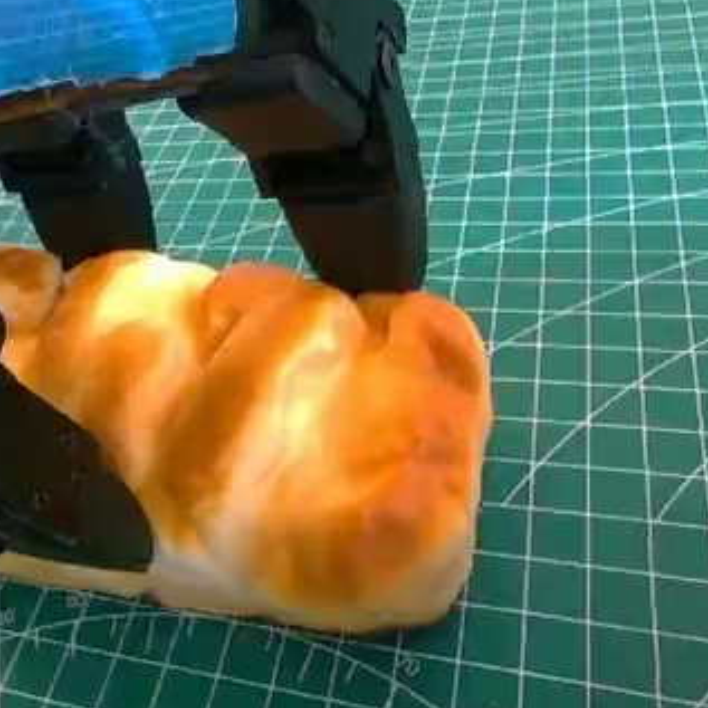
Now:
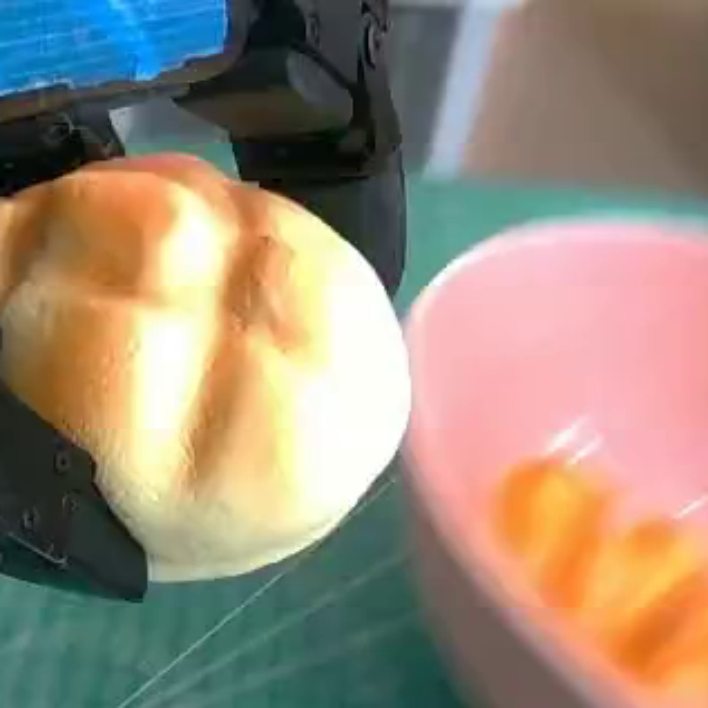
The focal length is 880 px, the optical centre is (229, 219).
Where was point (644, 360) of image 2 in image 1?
out of view
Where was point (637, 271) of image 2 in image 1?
out of view
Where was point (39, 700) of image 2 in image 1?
out of view
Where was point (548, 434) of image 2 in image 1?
out of view
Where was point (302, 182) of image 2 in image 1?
moved
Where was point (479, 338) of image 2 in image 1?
out of view
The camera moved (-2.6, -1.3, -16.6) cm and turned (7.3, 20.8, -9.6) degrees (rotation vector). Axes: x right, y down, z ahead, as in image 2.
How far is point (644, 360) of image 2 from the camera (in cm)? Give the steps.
Same point in image 1: out of view, so can't triangulate
Depth ≈ 29.5 cm
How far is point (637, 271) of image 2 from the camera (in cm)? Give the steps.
Same point in image 1: out of view, so can't triangulate
Depth ≈ 28.6 cm
